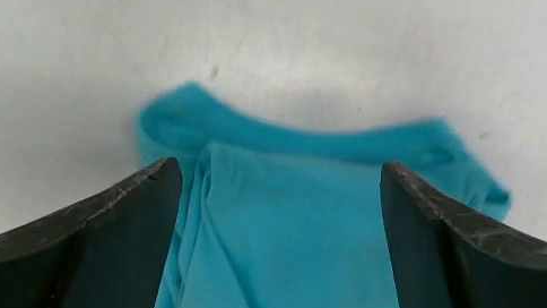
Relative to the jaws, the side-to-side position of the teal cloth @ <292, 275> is 0.5 centimeters to the right.
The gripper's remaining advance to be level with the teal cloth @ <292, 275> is 1.2 centimeters.
